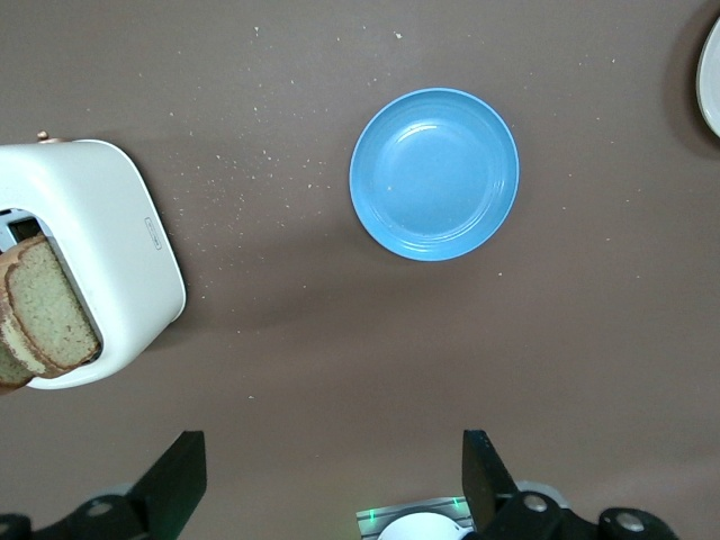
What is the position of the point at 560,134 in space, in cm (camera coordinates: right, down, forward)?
(23.7, -16.9, 52.2)

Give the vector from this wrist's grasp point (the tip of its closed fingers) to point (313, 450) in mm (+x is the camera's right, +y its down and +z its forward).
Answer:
(-65, 198, 479)

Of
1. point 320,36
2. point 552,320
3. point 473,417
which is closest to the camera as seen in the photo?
point 320,36

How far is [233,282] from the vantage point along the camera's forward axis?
557mm

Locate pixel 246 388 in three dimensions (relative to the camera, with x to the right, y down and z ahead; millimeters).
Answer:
(-163, 158, 605)

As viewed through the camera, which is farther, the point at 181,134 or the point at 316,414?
the point at 316,414

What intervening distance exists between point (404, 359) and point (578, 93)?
0.396 metres

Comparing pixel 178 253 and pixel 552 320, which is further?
pixel 552 320

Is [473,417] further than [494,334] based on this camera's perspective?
Yes

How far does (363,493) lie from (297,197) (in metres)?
0.465

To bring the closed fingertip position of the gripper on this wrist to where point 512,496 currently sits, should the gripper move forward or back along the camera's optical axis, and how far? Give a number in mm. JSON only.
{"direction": "back", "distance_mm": 54}

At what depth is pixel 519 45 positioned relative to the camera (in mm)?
490

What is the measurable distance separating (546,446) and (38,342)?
2.164 ft

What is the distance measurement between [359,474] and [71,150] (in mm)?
562

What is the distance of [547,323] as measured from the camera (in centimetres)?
60.0

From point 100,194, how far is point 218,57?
197 mm

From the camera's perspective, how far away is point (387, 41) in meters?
0.481

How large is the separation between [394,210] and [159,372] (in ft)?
1.261

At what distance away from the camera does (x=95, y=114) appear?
1.595ft

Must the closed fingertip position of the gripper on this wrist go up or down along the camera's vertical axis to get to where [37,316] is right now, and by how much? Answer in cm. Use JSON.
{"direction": "up", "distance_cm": 2.9}

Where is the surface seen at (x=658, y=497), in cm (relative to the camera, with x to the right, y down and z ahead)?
(48.3, 36.6, 70.9)

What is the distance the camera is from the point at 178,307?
0.528 metres

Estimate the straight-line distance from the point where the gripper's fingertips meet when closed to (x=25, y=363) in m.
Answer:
0.296

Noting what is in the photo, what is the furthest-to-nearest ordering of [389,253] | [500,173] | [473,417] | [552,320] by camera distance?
[473,417]
[552,320]
[389,253]
[500,173]

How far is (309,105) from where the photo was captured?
0.497 metres

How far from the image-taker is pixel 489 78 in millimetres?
499

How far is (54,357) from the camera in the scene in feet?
1.129
